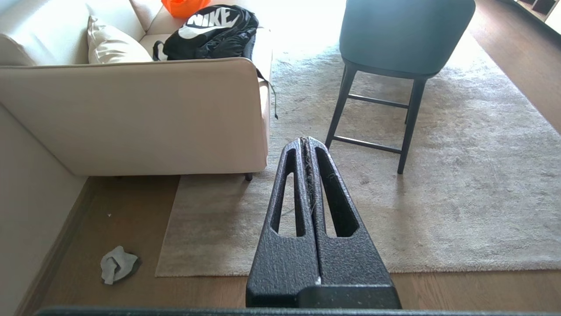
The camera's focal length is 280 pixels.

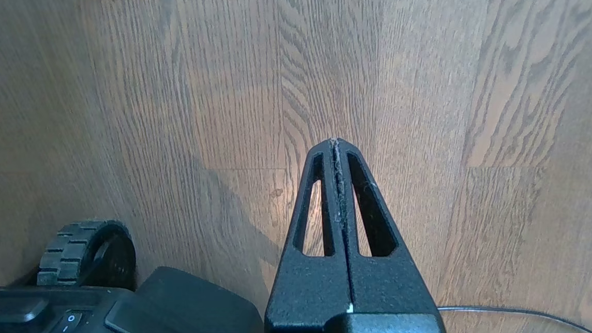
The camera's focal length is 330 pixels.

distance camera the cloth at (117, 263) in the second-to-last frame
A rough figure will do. 3 feet
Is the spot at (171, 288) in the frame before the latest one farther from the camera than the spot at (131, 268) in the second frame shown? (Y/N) Y
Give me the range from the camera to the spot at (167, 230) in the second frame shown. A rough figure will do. 2 feet
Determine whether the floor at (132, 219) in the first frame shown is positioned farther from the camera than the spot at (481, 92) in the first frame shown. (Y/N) N
